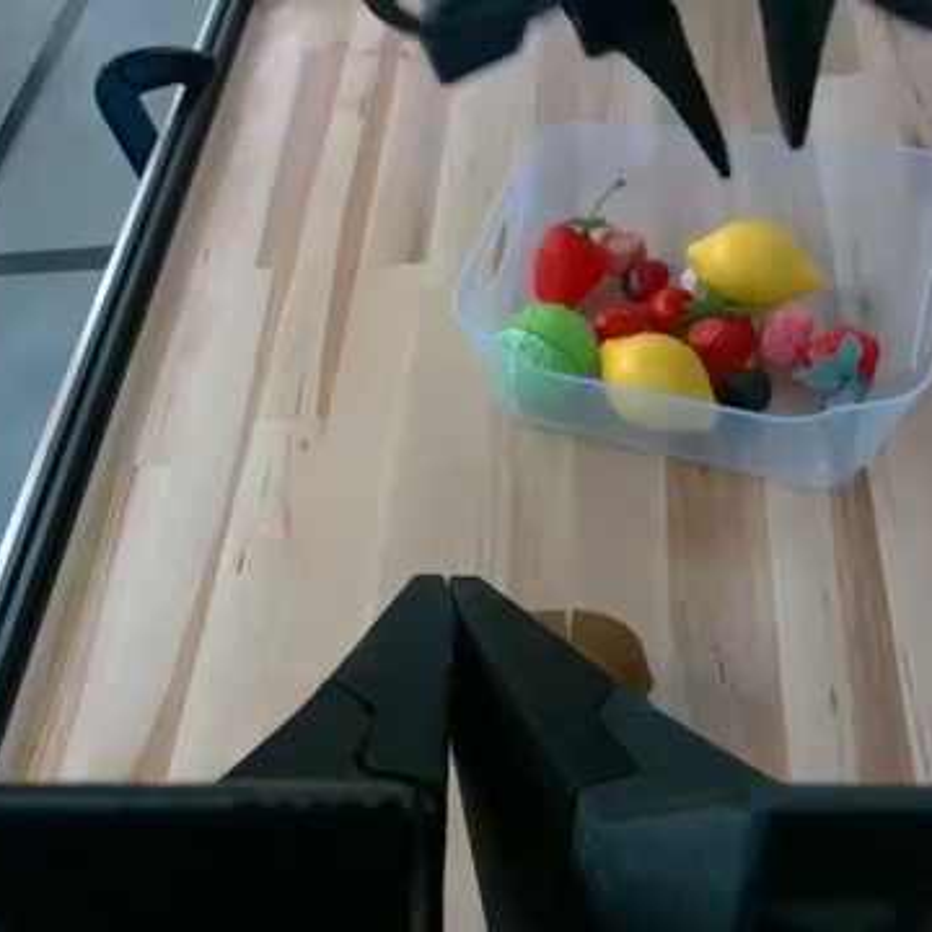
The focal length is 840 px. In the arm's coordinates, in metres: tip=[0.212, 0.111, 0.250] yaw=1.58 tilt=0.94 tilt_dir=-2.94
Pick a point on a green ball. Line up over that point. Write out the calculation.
Green ball: pixel (547, 348)
Going straight down, the gripper lands at: (588, 872)
Gap right in the image: about 0.011 m (as if seen from straight overhead; perspective puts the point's pixel left of the landing spot)
Gap up in the image: about 0.230 m
Image right, in the arm's axes = (cos(yaw), sin(yaw)) = (cos(1.58), sin(1.58)) = (-0.009, 1.000)
Image up, in the arm's axes = (-sin(yaw), cos(yaw)) = (-1.000, -0.009)
Move = gap right * image right + gap up * image up = 0.011 * (-0.009, 1.000) + 0.230 * (-1.000, -0.009) = (-0.230, 0.009) m
Goal = tip + move = (0.212, 0.111) + (-0.230, 0.009) = (-0.018, 0.120) m
Length of the move = sqrt((-0.230)^2 + 0.009^2) = 0.230 m
Lined up already (within 0.02 m)? 0.230 >= 0.02, so no
